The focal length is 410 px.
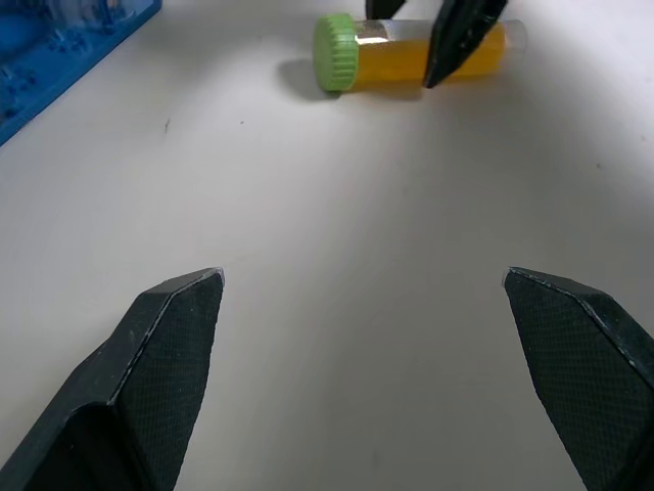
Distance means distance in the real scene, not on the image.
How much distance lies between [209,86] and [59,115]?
66 millimetres

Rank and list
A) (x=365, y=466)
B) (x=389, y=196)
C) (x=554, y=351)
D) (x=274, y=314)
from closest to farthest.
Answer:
(x=554, y=351), (x=365, y=466), (x=274, y=314), (x=389, y=196)

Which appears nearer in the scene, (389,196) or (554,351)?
(554,351)

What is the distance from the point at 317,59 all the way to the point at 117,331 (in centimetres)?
17.8

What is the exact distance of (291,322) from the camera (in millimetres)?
127

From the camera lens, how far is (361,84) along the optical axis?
0.209 metres

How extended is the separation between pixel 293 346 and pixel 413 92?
151 millimetres

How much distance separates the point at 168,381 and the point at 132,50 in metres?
0.201

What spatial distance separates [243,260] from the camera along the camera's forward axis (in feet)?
0.459

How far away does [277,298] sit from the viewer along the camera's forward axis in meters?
0.132

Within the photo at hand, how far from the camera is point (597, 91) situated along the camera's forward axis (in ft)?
0.753

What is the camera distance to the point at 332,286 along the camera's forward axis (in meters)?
0.138

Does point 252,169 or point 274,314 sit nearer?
point 274,314

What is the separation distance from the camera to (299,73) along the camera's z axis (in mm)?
208

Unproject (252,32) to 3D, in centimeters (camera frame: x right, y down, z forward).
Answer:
(-4.1, -12.1, 22.6)

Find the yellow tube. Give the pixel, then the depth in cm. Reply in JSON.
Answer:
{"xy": [398, 53], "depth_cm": 19.8}

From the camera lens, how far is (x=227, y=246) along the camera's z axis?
14.3 cm

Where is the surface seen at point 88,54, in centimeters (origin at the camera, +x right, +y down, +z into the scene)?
(-11.4, -9.3, 19.1)
